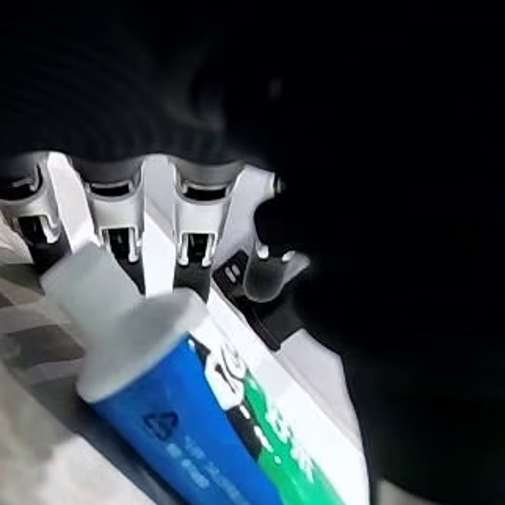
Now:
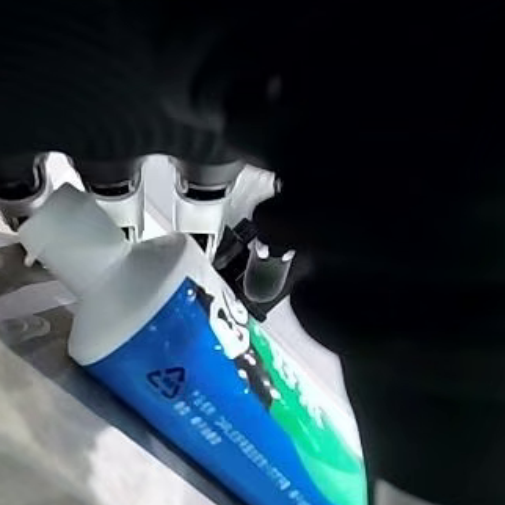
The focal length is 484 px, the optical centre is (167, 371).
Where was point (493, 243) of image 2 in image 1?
on the gripper
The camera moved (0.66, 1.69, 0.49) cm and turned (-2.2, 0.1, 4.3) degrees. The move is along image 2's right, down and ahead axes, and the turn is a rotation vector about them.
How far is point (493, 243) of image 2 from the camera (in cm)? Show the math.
Same point in image 1: it moves with the camera, so can't triangulate
Estimated depth ≈ 4.7 cm
